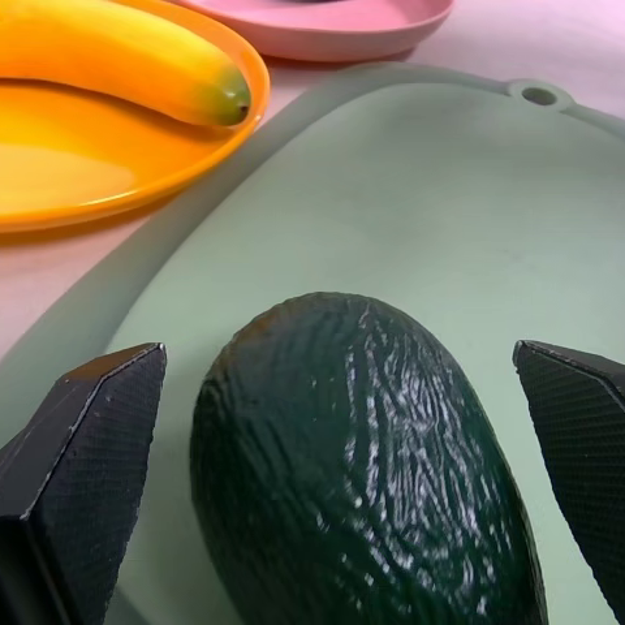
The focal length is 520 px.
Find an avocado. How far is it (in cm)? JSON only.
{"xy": [361, 456], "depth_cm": 7.9}
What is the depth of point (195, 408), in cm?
10.1
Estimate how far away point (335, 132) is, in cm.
20.9
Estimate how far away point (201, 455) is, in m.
0.093
